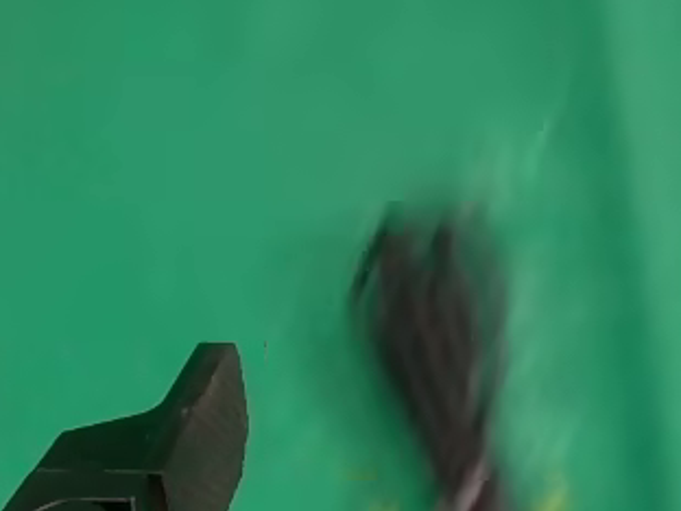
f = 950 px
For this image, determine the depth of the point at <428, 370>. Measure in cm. Approx. 32.7 cm.
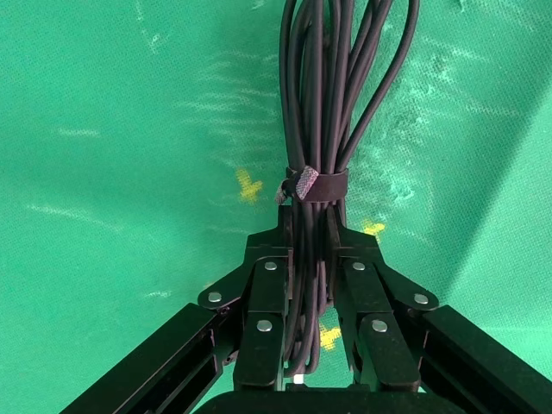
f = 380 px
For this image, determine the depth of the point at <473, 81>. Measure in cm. Approx. 15.6 cm.
